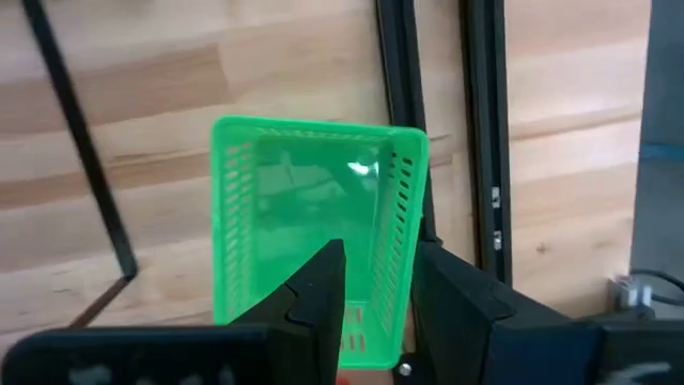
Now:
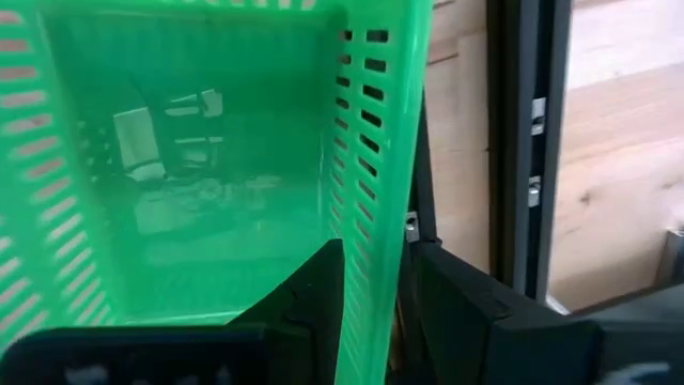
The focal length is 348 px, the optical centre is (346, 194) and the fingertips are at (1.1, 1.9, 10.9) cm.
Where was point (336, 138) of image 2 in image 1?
[384, 203]
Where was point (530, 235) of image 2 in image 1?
[497, 269]
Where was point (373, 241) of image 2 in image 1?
[402, 256]
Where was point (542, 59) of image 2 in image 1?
[495, 166]
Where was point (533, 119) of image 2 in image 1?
[493, 198]
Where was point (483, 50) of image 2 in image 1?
[467, 159]
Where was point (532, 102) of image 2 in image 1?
[491, 188]
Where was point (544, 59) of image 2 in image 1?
[496, 166]
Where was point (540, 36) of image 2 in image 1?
[493, 155]
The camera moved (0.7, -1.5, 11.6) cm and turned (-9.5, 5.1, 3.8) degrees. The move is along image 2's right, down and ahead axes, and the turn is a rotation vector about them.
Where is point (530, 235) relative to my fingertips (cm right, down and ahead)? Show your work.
In image 1: (497, 269)
Lens distortion: small
Without the rotation = (497, 269) rotated by (9.5, -5.1, -3.8) degrees = (461, 200)
Parallax in x = 461 - 530 = -69 px
Pixels from centre = 461 - 346 = 115 px
Depth = (focal length * move right - pixels from centre * move ahead) / parallax = (348 * 0.7 - 115 * 11.6) / (-69) = (243.6 - 1334) / (-69) = -1090.4 / (-69) = 15.8 cm
Right of the camera = (x - centre x) * depth / focal length = (530 - 346) * 15.8 / 348 = 8.4 cm
Down from the camera = (y - centre y) * depth / focal length = (235 - 194) * 15.8 / 348 = 1.9 cm
From the fingertips = (right, down, depth) - fingertips = (8.4, 1.9, 15.8) - (1.1, 1.9, 10.9) = (7.3, 0.0, 4.9) cm
If I closed now, would that point be between the fingertips? no
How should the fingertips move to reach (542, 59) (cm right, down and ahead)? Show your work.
In image 1: (495, 166)
Lens distortion: small
Without the rotation = (495, 166) rotated by (9.5, -5.1, -3.8) degrees = (459, 100)
Parallax in x = 459 - 542 = -83 px
Pixels from centre = 459 - 346 = 113 px
Depth = (focal length * move right - pixels from centre * move ahead) / parallax = (348 * 0.7 - 113 * 11.6) / (-83) = (243.6 - 1310.8) / (-83) = -1067.2 / (-83) = 12.9 cm
Right of the camera = (x - centre x) * depth / focal length = (542 - 346) * 12.9 / 348 = 7.3 cm
Down from the camera = (y - centre y) * depth / focal length = (59 - 194) * 12.9 / 348 = -5.0 cm
From the fingertips = (right, down, depth) - fingertips = (7.3, -5.0, 12.9) - (1.1, 1.9, 10.9) = (6.2, -6.9, 2.0) cm
If I closed now, would that point be between the fingertips? no
